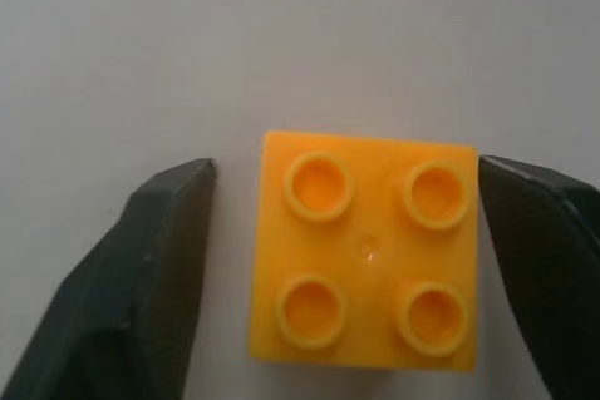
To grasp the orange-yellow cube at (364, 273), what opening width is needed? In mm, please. roughly 36 millimeters
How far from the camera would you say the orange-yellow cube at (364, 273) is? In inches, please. roughly 3.1 inches
